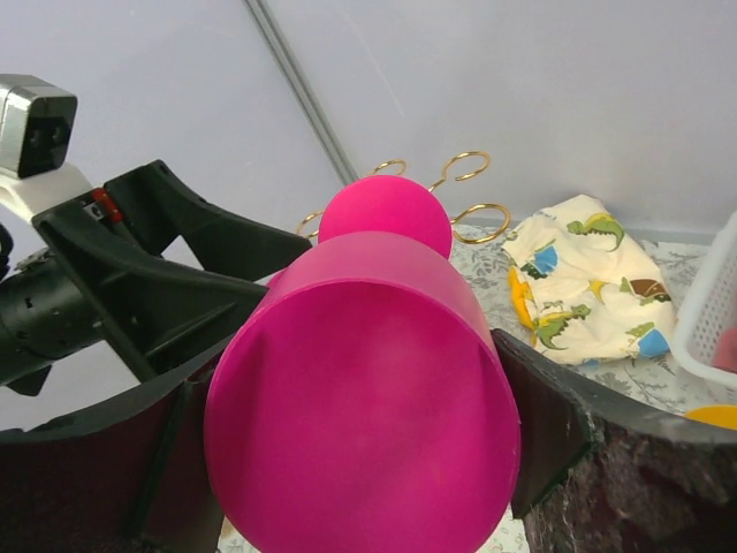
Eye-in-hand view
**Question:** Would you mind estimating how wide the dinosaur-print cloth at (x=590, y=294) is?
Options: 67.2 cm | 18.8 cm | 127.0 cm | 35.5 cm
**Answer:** 18.8 cm

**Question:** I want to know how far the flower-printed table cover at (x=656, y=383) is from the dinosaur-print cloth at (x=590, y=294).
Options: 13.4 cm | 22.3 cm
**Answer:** 13.4 cm

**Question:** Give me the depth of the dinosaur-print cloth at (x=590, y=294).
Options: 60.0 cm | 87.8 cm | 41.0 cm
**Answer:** 60.0 cm

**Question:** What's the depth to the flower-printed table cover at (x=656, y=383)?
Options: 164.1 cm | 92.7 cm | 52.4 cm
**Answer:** 52.4 cm

